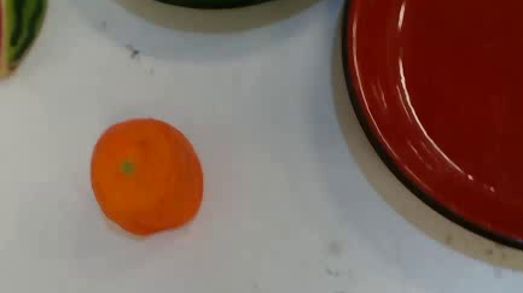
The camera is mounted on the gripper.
Jaw opening for the orange fruit at (147, 169) in meters? -> 0.064
Give me the range from the camera to the orange fruit at (147, 169). Measure in meters. -> 0.393
